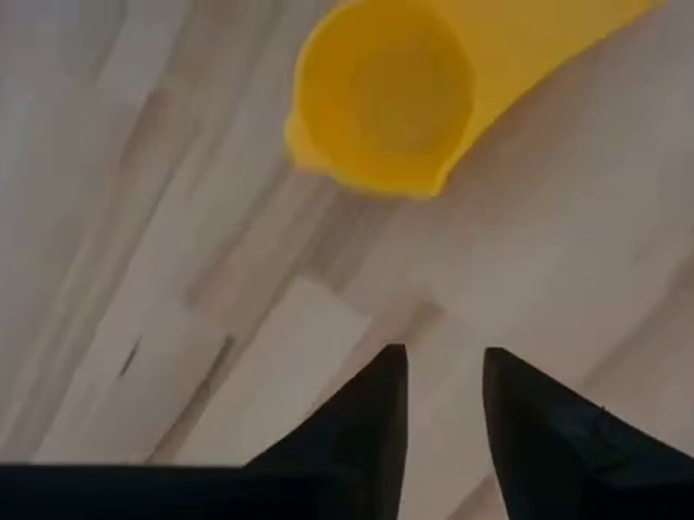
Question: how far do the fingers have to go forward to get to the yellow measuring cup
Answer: 9.9 centimetres.

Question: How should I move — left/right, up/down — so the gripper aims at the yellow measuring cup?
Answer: Left 0.8 centimetres, up 6.7 centimetres.

